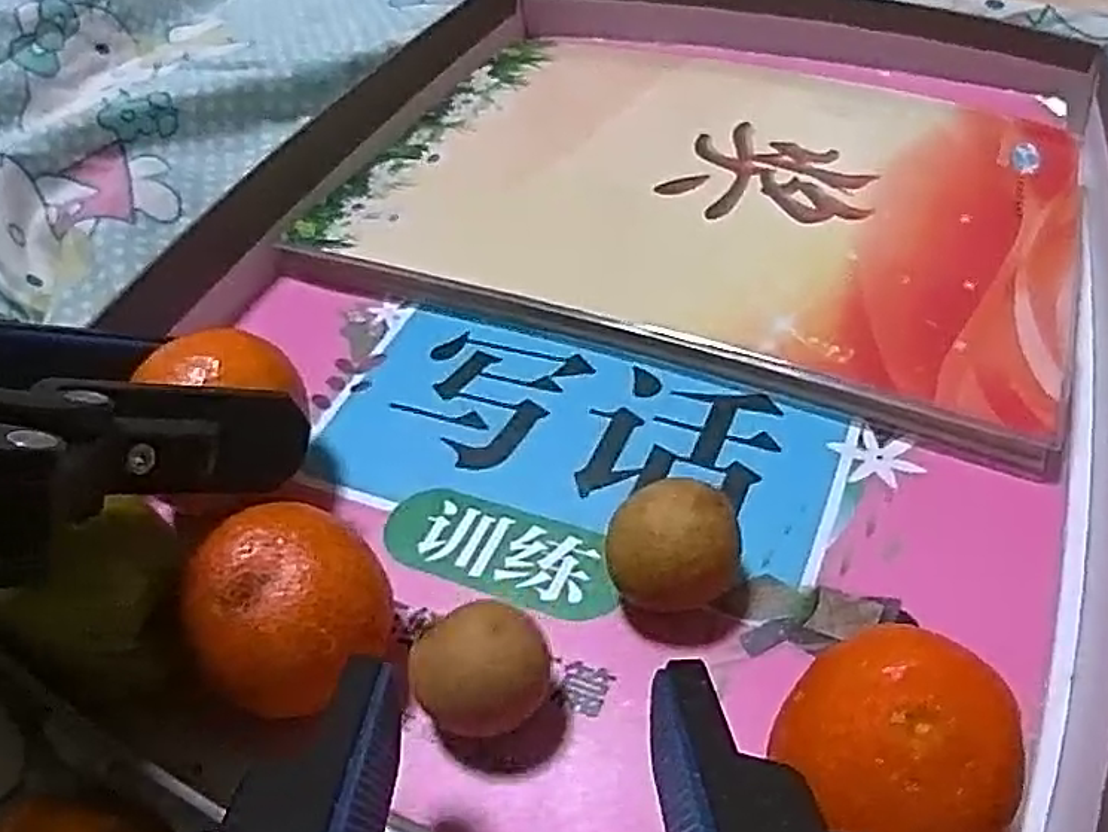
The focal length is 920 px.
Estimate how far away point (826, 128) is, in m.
0.25
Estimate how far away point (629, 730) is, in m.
0.15
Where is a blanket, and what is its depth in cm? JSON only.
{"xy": [42, 57], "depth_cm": 36.4}
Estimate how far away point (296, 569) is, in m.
0.14
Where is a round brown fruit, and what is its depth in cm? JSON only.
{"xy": [670, 533], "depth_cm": 15.3}
